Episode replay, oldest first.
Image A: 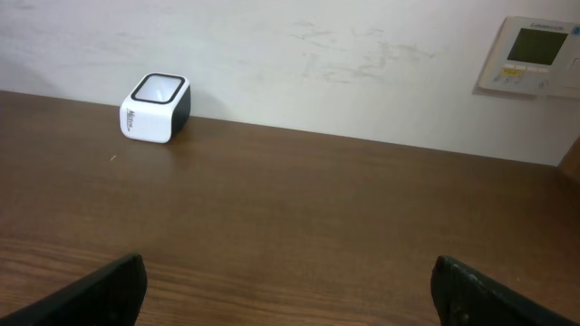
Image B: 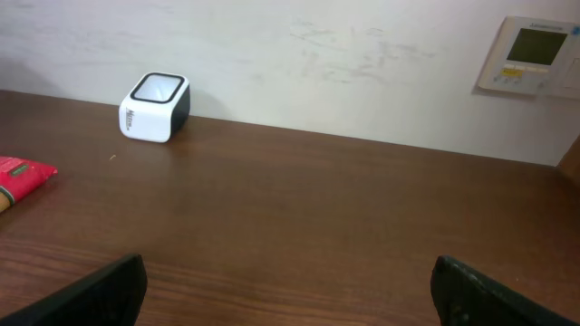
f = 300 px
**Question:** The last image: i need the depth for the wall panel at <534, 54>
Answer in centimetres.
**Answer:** about 53.4 cm

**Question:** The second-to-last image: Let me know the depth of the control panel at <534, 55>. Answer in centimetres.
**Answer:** about 53.4 cm

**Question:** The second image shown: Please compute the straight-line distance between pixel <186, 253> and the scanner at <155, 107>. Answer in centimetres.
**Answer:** about 28.3 cm

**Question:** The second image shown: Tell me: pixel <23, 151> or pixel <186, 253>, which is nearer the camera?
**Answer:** pixel <186, 253>

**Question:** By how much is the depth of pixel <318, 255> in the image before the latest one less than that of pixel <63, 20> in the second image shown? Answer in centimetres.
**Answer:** 22.6 cm

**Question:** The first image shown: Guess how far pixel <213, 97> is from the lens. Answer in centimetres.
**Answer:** about 61.2 cm

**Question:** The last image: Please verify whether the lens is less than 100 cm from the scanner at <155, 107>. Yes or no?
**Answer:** yes

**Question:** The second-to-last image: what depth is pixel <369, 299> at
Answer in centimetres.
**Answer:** about 28.6 cm

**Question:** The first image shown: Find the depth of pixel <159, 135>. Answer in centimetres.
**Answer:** about 50.2 cm

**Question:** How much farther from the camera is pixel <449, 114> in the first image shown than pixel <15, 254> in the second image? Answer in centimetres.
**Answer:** 32.0 cm

